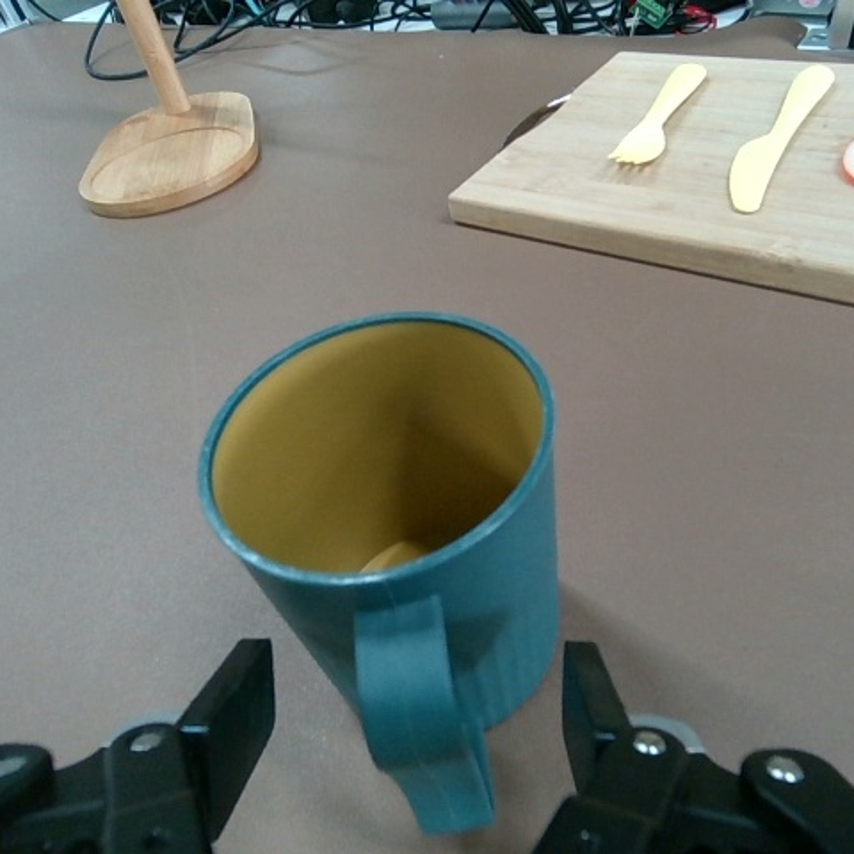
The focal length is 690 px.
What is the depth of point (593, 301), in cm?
33.8
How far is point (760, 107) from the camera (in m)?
0.421
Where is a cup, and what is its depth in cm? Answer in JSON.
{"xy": [376, 463], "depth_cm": 21.8}
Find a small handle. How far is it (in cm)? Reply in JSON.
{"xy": [689, 75], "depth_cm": 45.3}
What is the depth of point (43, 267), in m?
0.456
